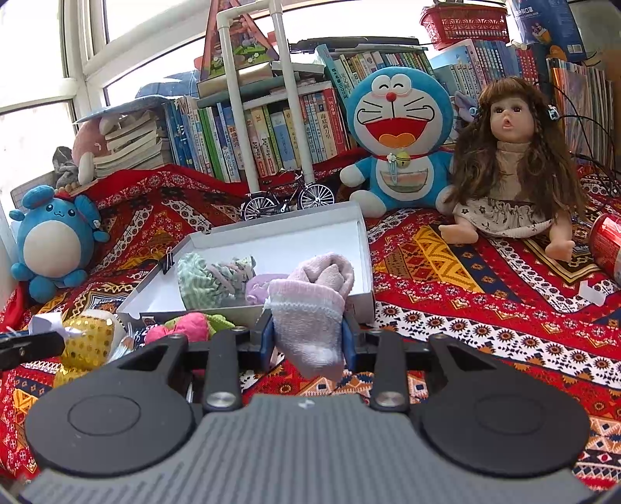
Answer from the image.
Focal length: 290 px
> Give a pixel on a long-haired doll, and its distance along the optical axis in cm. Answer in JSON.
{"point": [509, 171], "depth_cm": 30}
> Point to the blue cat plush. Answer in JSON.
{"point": [396, 128]}
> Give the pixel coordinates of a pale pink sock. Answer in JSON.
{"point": [311, 322]}
